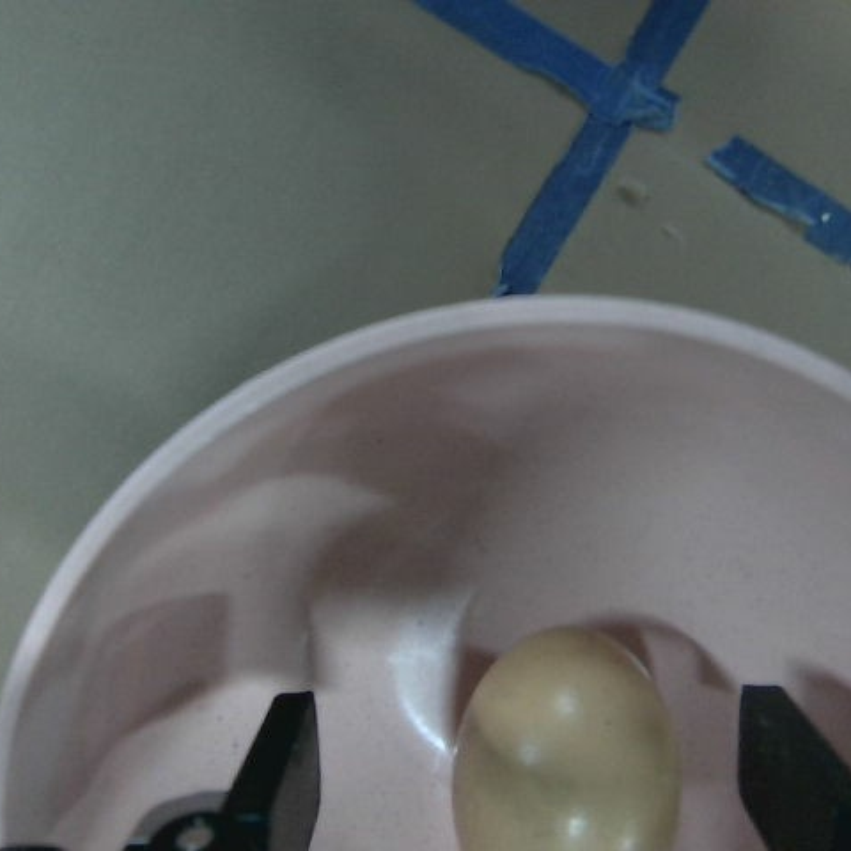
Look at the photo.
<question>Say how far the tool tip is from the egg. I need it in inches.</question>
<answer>About 0.7 inches from the egg.</answer>
